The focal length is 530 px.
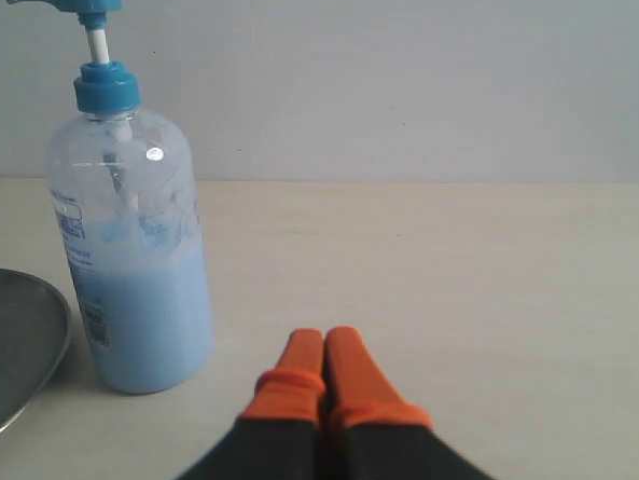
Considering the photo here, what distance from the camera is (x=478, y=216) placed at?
2.041ft

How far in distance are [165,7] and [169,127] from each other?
0.338 m

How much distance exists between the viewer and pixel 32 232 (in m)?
0.590

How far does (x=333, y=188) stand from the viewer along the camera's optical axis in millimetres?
688

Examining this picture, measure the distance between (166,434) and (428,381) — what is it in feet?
0.606

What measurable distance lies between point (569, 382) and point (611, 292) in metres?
0.141

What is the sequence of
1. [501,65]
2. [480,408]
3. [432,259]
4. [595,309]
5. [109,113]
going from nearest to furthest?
[109,113]
[480,408]
[595,309]
[432,259]
[501,65]

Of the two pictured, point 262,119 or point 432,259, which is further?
point 262,119

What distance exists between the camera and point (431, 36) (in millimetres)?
602

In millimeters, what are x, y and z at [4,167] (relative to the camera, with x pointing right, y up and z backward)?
(-426, 98, -721)

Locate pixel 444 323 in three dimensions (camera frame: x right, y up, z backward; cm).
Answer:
(10.5, -7.0, -45.1)

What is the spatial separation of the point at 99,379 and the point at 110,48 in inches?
16.16

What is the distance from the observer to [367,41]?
1.994ft

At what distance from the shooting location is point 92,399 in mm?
377

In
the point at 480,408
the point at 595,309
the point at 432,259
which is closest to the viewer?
the point at 480,408

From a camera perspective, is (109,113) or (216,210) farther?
(216,210)

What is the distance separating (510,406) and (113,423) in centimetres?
26.9

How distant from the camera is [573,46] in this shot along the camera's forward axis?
60.3 cm

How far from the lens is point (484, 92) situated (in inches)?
25.00

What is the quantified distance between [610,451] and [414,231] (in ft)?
0.964

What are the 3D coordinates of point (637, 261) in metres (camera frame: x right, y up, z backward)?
(0.318, -0.021, -0.539)

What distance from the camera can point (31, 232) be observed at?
59.0 centimetres
